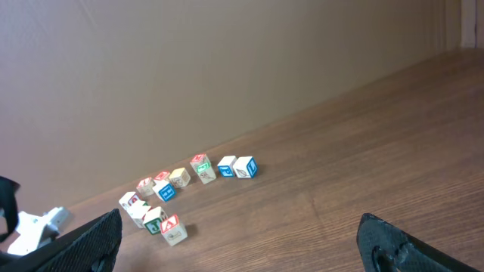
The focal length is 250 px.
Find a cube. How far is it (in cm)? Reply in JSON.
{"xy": [246, 168], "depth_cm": 44.1}
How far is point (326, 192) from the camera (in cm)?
34.7
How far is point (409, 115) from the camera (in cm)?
42.1
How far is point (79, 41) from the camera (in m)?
0.519
